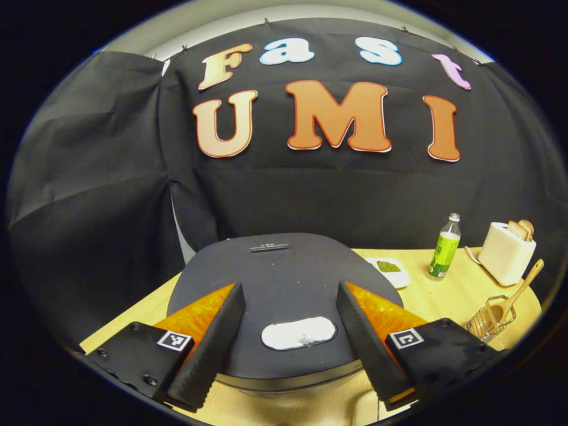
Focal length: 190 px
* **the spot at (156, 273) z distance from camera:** 74.3 cm
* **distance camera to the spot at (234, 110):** 63.2 cm
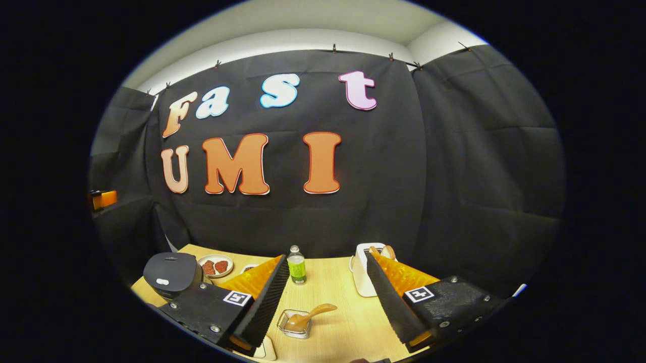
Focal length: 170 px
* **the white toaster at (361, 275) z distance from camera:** 45.3 cm
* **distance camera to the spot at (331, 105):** 66.4 cm
